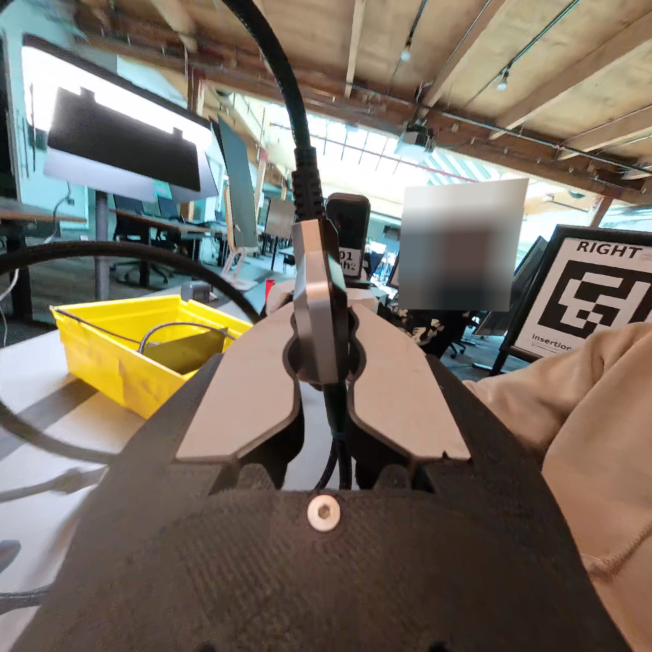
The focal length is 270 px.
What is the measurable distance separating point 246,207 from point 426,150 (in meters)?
4.28

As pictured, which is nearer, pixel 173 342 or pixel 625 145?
pixel 173 342

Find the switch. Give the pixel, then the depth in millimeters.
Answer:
(314, 317), 97 millimeters

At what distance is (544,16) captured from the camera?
2.59m

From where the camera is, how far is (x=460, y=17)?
9.290ft

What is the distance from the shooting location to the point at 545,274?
627 millimetres

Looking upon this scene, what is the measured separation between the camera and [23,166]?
3.81m

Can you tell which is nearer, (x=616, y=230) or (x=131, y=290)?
(x=616, y=230)

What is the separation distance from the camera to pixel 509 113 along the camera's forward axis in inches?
156.45

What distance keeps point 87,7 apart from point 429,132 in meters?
5.12

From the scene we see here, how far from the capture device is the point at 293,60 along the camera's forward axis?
13.781ft

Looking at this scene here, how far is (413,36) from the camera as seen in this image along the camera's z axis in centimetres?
321.3

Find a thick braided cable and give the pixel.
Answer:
(296,105)

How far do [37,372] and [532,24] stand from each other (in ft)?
14.80

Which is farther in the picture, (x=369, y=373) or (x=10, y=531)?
(x=10, y=531)

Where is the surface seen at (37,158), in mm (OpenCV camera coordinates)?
(-4181, -2426, 3960)

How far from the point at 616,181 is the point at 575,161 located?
79.1cm

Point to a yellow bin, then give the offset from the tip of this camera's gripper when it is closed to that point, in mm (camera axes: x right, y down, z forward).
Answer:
(116, 350), offset (-264, 40, 202)

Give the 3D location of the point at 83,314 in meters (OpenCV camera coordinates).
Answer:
(-0.381, -0.018, 0.429)

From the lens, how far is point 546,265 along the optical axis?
626 mm

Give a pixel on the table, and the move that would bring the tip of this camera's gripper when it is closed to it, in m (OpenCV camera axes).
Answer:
[32, 363], offset (-0.456, 0.068, 0.281)
